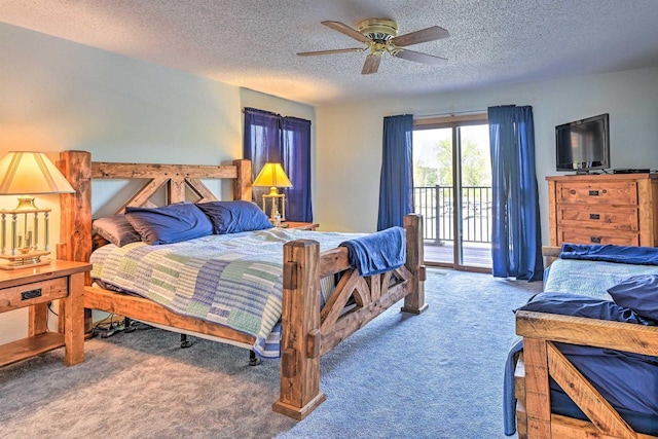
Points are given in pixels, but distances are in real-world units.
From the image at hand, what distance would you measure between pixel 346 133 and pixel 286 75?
186cm

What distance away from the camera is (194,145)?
440 centimetres

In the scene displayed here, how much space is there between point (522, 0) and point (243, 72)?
2711 millimetres

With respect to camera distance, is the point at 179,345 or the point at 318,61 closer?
the point at 179,345

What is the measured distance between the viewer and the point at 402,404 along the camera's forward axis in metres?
2.20

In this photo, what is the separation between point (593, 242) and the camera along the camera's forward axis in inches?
153

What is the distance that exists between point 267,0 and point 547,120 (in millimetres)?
3741

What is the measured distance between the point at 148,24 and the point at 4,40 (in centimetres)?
103

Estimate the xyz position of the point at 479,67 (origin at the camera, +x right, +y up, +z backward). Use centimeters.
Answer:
(154, 156, -416)

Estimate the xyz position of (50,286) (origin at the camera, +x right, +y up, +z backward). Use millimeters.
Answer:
(-1774, -426, -2592)

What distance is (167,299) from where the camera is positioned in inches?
104

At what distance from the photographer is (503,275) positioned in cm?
503

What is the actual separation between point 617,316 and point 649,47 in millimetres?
3651

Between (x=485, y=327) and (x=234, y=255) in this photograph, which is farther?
(x=485, y=327)

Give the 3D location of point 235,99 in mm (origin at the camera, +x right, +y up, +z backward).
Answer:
(-1111, 1437, -4852)

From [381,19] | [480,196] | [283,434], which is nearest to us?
[283,434]

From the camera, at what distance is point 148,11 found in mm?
2758

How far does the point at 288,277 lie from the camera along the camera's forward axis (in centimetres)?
210

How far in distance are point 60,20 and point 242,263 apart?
2.22 metres

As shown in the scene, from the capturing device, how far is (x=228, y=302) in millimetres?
2373

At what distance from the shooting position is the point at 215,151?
15.2 ft

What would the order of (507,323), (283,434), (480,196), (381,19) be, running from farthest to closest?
(480,196), (507,323), (381,19), (283,434)

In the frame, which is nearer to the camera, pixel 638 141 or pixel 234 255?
pixel 234 255
